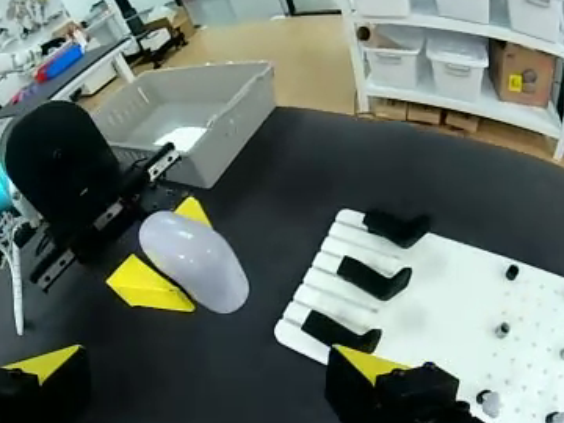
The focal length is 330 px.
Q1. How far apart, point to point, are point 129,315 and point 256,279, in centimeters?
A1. Looks like 15.3 cm.

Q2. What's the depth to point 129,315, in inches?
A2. Close to 13.2 in.

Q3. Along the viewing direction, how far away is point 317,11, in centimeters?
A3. It's roughly 317.2 cm from the lens.

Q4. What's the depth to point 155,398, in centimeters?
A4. I'd estimate 26.3 cm.

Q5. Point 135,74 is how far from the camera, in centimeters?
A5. Approximately 325.9 cm.

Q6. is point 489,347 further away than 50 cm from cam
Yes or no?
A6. no

